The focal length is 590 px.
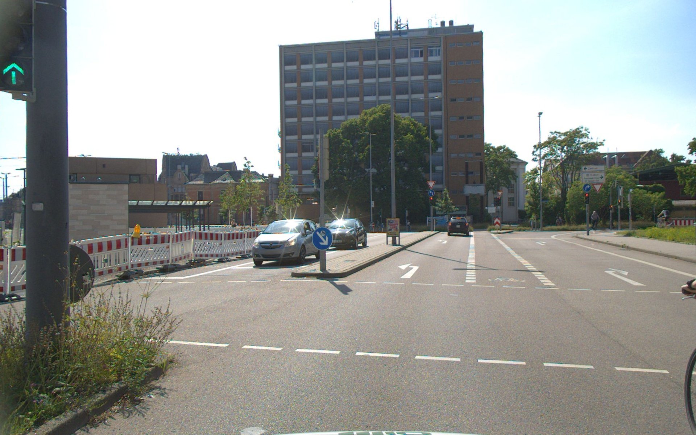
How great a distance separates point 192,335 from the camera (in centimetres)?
759

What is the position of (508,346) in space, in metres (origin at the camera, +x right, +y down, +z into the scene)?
(1.84, 1.50, 6.98)

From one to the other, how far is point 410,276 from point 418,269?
2.11 m

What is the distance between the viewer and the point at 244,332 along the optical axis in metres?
7.82

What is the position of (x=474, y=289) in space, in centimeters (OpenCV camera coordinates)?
(257, 154, 1243)

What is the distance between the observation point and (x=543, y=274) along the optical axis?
15838 millimetres

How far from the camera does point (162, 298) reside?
11648 millimetres

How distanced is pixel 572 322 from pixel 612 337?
3.45 feet

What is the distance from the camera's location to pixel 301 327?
325 inches

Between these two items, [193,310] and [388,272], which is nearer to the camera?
[193,310]

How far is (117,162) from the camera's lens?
5762cm

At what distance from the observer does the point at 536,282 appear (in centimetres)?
1410

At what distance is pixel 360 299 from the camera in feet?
36.0

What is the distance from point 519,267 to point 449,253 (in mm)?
6703

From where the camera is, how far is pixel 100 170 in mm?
56926

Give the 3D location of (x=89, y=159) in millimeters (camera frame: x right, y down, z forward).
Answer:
(-25569, -5012, 56578)

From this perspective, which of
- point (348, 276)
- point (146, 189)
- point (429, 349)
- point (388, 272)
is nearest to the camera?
point (429, 349)

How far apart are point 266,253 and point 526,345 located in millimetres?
12675

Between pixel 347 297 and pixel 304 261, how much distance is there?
27.8 ft

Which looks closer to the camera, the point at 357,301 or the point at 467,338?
the point at 467,338

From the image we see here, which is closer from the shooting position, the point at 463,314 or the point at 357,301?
the point at 463,314

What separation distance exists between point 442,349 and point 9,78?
16.6ft

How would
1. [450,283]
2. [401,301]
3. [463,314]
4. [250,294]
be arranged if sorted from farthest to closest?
[450,283]
[250,294]
[401,301]
[463,314]
